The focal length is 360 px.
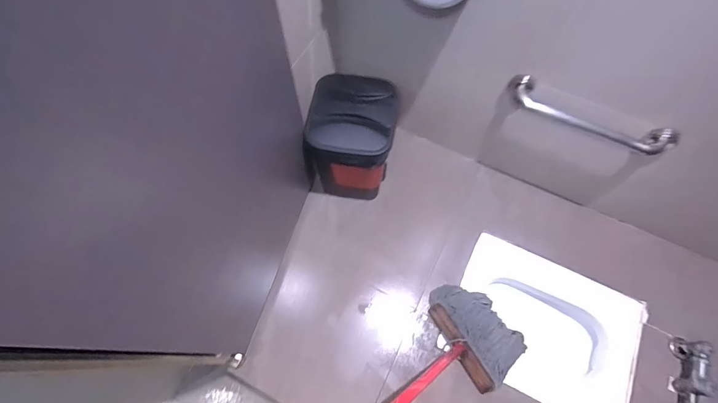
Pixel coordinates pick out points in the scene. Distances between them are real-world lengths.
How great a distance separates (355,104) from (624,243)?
3.489 feet

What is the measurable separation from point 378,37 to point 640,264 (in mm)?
1172

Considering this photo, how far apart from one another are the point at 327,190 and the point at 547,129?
72.1 cm

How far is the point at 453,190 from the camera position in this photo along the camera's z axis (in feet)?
4.115

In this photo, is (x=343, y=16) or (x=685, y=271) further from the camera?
(x=685, y=271)

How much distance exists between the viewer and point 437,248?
47.61 inches

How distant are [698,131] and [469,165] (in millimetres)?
682

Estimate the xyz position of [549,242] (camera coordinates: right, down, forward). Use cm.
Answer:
(67.9, 14.8, 127.7)

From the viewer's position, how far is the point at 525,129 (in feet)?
3.622

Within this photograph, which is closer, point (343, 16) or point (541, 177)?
point (343, 16)

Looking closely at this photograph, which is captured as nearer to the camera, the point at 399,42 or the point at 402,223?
the point at 399,42

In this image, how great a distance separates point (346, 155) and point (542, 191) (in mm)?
761

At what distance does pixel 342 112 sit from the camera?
3.354ft

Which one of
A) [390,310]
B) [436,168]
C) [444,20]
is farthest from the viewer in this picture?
[436,168]

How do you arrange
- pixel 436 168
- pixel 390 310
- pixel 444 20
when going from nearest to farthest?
pixel 444 20 < pixel 390 310 < pixel 436 168

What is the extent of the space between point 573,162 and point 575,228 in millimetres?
282

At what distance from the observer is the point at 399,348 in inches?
42.73

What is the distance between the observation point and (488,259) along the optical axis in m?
1.212

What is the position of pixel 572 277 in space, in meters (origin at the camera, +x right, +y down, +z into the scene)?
(0.733, 0.261, 1.231)

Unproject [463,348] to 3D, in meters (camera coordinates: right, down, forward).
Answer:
(0.295, 0.415, 1.010)

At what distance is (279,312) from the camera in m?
1.127

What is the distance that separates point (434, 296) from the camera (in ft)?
3.729

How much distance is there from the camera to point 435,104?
1191 millimetres
